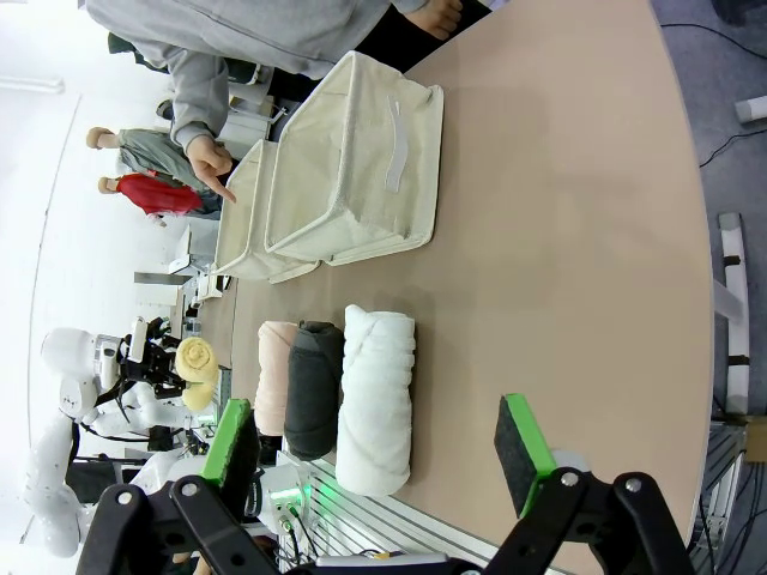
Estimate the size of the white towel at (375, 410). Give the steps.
Real span ≈ 20.9 cm
Edges: (371, 495), (380, 311)
Span in the image = √((380 − 371)² + (495 − 311)²) = 184 px
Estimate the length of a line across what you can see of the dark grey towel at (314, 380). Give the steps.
Real span ≈ 21.0 cm
Edges: (309, 459), (318, 322)
Span in the image = √((318 − 309)² + (459 − 322)²) = 137 px
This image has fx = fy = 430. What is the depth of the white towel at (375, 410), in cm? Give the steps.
Distance = focal length × real span ÷ span in the image = 430 × 20.9 ÷ 184 = 48.8 cm
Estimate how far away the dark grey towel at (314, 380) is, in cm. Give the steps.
Distance = focal length × real span ÷ span in the image = 430 × 21.0 ÷ 137 = 65.9 cm
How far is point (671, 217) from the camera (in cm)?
27.0
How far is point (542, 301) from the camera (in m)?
0.37
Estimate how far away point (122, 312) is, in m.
4.15
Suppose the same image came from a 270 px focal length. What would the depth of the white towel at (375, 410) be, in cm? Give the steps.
Distance = focal length × real span ÷ span in the image = 270 × 20.9 ÷ 184 = 30.7 cm
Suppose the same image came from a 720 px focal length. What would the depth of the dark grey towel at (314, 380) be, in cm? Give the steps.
Distance = focal length × real span ÷ span in the image = 720 × 21.0 ÷ 137 = 110.4 cm
